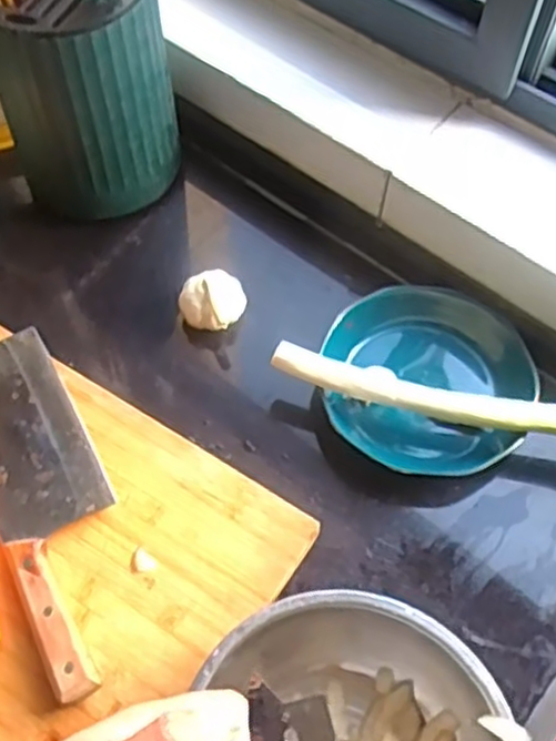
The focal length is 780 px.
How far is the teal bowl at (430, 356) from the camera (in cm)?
63.1
